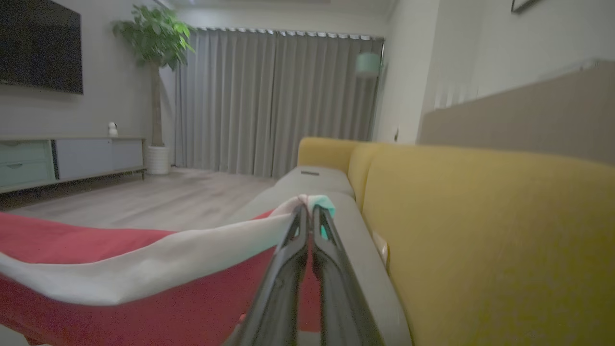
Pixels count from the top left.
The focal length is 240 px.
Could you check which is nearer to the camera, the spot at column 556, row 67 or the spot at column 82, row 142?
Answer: The spot at column 556, row 67, it seems.
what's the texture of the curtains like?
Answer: they hang in long vertical folds.
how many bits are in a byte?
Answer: eight bits
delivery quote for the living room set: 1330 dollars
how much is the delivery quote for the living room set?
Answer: the delivery quote is 1330 dollars.
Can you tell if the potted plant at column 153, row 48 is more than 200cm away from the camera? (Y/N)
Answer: Y
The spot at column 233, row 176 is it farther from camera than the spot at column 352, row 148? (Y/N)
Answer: Y
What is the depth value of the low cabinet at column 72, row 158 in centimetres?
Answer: I'd estimate 192cm.
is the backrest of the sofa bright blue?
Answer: no, it's yellow
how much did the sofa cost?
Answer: can't tell from the photo
